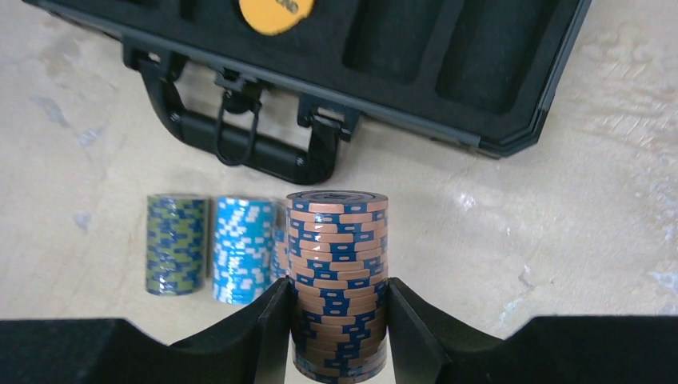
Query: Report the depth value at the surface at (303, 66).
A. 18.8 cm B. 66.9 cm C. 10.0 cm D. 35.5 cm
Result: A
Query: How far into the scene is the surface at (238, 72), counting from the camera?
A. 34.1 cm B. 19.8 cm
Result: B
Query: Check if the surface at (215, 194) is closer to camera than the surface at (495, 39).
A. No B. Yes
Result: A
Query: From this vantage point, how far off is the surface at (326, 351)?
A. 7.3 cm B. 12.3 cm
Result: B
